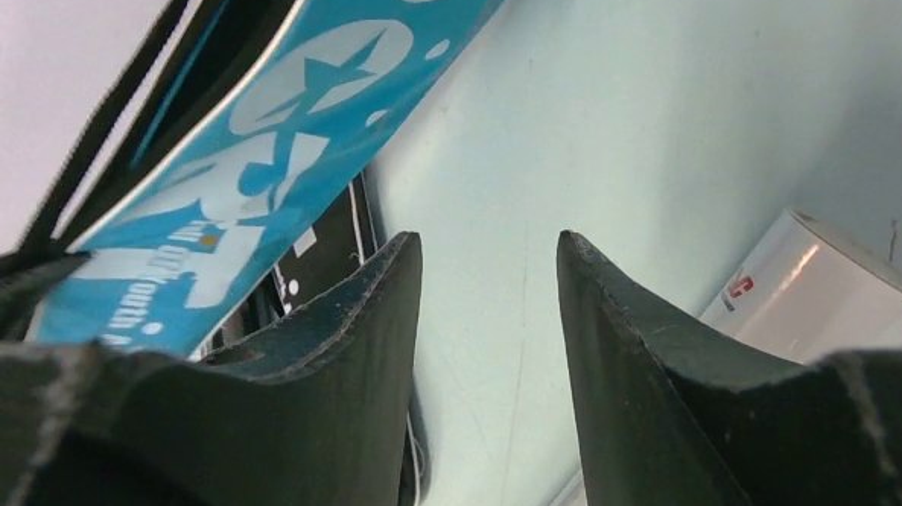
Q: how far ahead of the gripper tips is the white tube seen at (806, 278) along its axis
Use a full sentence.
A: Looking down the gripper's axis, the fingertips are behind the white tube seen at (806, 278) by 1.2 in.
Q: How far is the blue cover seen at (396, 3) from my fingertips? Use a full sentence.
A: The gap between the jaw tips and the blue cover seen at (396, 3) is about 7.4 in.
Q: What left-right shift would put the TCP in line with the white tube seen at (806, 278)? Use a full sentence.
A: Seen from the wrist camera, the white tube seen at (806, 278) is offset from the fingertips by 4.8 in to the right.
